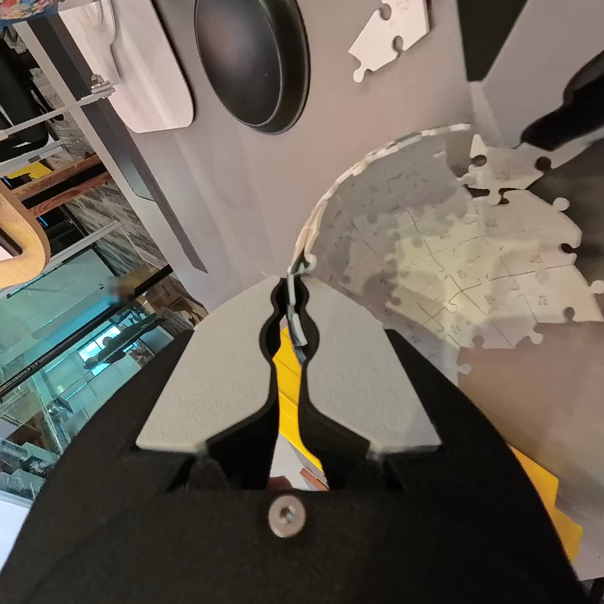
Q: How far off is the black round dish at column 252, row 36 from whoever took this picture, in cm? Leave out the unit.
A: 16.6
Q: Say how far the white flat tray at column 145, row 67 is from the spot at pixel column 271, row 428. Give it in cm. Leave out the unit.
A: 32.3
Q: The partly built puzzle ball at column 439, row 253 or the white flat tray at column 145, row 67, which one's closer?
A: partly built puzzle ball
Q: How much distance lies between the black round dish at column 252, row 36 and the spot at pixel column 1, row 366, point to point, in cm? Leave out the unit.
A: 534.9
Q: Hey, which is nearer the camera, the spot at pixel column 1, row 366 or the spot at pixel column 90, row 329?
A: spot at pixel column 90, row 329
Q: Give me the range from the camera to the spot at pixel column 298, row 470. Give it in cm. Leave out the unit.
A: 428.1
Q: What depth would a depth sensor at the camera report for the spot at pixel column 599, row 323, in cm? Leave out the unit.
A: 16.3
